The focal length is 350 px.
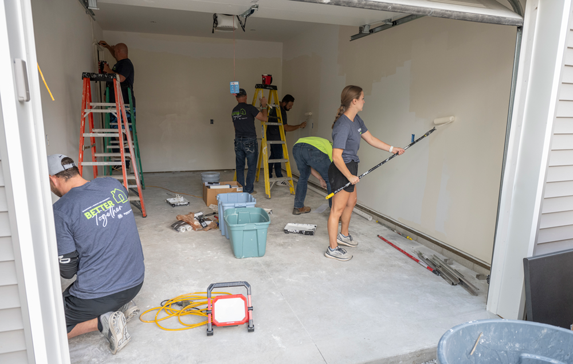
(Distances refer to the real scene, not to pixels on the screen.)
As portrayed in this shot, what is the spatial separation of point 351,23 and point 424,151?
57.3 inches

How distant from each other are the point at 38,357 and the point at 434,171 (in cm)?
314

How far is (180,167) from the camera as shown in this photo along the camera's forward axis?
282 inches

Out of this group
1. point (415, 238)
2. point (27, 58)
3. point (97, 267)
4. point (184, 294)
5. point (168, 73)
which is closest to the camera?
point (27, 58)

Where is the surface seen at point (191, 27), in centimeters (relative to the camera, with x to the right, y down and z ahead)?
(-163, -265, 605)

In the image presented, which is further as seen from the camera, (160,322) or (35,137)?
(160,322)

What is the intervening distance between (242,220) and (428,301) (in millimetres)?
1732

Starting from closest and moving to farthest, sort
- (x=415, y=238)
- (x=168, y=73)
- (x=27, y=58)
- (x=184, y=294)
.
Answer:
(x=27, y=58) → (x=184, y=294) → (x=415, y=238) → (x=168, y=73)

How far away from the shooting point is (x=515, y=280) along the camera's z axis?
215cm

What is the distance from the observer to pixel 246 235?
302 centimetres

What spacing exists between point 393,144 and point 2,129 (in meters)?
3.45

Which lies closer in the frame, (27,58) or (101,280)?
(27,58)

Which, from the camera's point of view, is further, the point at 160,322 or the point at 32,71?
the point at 160,322

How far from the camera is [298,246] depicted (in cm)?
340

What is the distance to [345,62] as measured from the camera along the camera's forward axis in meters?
4.78

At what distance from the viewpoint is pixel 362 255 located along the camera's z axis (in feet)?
10.5

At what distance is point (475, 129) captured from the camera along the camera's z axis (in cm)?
284

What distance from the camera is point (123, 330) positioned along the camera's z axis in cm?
188

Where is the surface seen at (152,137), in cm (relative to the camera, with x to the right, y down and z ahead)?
(-264, -88, 690)

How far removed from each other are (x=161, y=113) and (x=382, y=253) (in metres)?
5.29

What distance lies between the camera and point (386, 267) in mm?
2965

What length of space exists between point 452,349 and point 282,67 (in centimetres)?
689

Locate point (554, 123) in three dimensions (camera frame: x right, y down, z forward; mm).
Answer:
(1497, -326, 1960)
